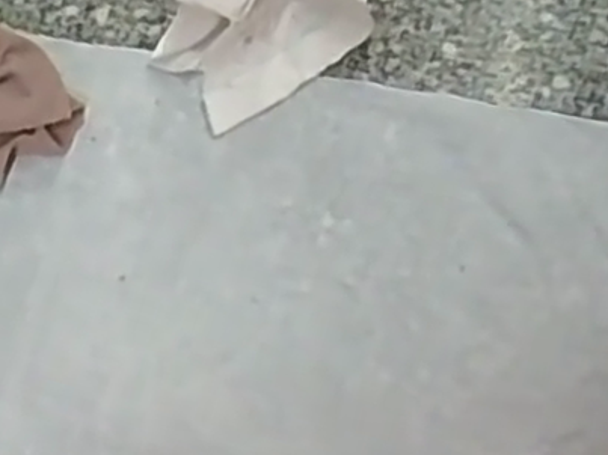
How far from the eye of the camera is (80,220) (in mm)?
386

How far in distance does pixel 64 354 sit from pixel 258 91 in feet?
0.42

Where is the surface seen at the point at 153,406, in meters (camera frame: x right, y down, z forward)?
(-0.051, 0.061, 0.350)

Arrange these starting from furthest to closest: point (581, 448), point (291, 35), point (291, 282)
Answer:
1. point (291, 35)
2. point (291, 282)
3. point (581, 448)

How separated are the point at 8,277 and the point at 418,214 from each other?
153 millimetres

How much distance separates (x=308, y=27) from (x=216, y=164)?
0.07 m

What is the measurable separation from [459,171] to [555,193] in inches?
1.51

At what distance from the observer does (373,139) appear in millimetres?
402

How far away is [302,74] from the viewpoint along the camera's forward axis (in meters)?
0.41

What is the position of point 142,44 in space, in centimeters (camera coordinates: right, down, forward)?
(-6.8, -7.7, 42.6)

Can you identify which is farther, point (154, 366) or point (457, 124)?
point (457, 124)

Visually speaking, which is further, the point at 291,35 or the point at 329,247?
the point at 291,35

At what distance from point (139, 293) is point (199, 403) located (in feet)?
0.16

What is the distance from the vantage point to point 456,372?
0.35 metres

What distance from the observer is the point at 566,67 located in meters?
0.41

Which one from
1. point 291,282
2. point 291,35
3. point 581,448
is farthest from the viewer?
point 291,35

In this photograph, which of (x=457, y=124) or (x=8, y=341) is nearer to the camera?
(x=8, y=341)

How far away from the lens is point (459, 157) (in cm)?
39.3

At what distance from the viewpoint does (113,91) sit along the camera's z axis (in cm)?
41.3

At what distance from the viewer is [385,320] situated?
365 millimetres

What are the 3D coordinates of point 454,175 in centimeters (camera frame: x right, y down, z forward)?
(5.9, -2.0, 39.0)

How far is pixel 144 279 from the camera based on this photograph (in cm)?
37.2

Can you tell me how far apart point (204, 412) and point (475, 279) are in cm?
10.9
